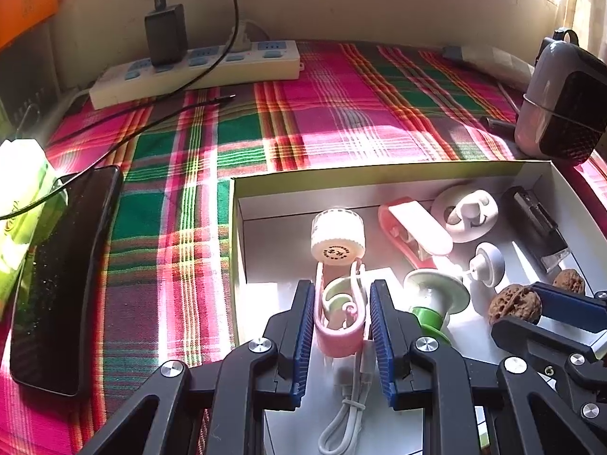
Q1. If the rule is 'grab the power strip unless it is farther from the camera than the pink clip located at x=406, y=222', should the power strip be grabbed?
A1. no

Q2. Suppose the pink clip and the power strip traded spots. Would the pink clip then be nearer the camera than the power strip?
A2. no

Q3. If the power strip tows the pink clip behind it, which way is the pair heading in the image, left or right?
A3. left

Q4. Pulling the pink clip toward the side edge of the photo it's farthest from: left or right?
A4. left

